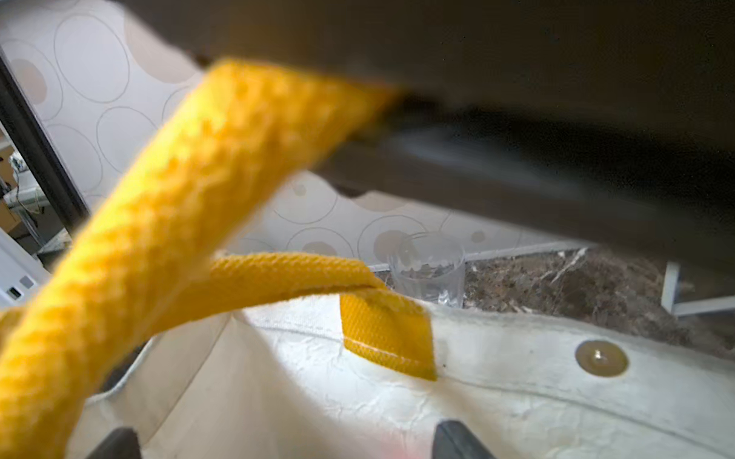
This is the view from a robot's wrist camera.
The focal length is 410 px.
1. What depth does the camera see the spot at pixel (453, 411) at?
Somewhere near 18.6 cm.
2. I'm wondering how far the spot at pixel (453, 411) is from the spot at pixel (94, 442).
14.8 cm
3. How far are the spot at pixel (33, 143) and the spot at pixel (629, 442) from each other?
The distance is about 67.3 cm.
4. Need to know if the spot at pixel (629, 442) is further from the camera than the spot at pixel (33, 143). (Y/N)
N
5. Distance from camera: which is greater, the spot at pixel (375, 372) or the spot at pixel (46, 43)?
The spot at pixel (46, 43) lies farther out.
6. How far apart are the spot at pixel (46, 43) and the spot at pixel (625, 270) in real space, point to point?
About 71.8 cm.
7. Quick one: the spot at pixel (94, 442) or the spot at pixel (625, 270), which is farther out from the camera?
It's the spot at pixel (625, 270).
